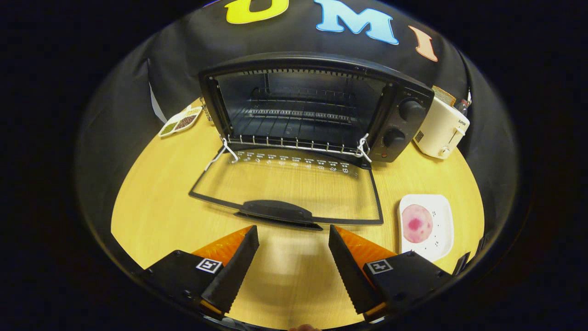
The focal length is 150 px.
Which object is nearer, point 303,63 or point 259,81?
point 303,63

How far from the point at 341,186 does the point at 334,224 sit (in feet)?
0.31

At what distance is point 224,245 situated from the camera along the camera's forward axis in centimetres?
9.7

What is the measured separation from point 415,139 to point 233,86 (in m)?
0.46

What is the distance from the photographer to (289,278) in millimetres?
151

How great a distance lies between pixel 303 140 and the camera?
0.779ft

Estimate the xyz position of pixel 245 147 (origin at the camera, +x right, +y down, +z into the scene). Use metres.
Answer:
(-0.098, -0.051, 0.265)

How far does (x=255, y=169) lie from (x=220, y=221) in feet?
0.41

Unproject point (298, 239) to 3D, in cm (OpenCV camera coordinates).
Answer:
(0.1, 10.9, 19.0)

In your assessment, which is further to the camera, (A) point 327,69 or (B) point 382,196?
(B) point 382,196

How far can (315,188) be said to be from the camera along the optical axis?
0.24 meters

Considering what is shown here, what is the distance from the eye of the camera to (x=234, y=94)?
224 millimetres

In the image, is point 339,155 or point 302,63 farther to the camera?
point 339,155

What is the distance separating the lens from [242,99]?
267 mm

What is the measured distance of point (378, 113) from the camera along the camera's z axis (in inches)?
7.14

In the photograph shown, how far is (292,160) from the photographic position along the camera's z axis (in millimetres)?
279

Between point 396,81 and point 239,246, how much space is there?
259 mm
